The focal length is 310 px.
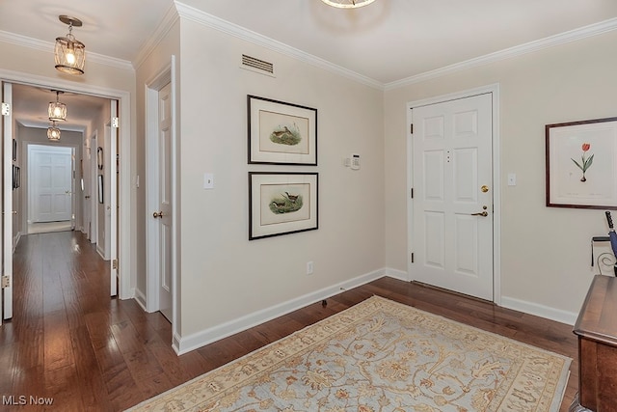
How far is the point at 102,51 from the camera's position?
9.78 ft

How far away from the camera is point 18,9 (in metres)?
2.27

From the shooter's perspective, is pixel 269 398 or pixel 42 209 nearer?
pixel 269 398

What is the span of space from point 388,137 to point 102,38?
320cm

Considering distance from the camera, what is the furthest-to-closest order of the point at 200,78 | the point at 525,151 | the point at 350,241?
1. the point at 350,241
2. the point at 525,151
3. the point at 200,78

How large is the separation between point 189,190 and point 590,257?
335cm

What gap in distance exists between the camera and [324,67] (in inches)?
130

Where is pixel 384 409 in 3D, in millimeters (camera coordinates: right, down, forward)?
(416, 1119, 1709)

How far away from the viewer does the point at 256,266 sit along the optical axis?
2766 mm

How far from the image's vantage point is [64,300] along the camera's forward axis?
3301mm

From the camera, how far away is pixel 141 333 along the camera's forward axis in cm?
260

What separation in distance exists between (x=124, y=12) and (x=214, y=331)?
251cm

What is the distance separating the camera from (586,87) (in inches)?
104

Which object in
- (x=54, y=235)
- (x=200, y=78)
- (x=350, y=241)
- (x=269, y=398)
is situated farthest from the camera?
(x=54, y=235)

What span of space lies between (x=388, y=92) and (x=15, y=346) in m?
4.47

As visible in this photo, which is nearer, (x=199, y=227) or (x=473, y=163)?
(x=199, y=227)

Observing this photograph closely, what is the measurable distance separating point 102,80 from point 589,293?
4.06 metres

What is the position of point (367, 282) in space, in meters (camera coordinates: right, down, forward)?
(0.74, 0.95, 3.87)

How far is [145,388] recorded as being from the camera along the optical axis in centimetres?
190

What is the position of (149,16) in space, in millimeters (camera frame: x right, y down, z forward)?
(-1207, -1438, 2365)

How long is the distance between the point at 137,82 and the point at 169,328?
8.22 ft

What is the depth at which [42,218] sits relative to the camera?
8852 mm

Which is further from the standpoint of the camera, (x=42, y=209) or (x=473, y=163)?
(x=42, y=209)
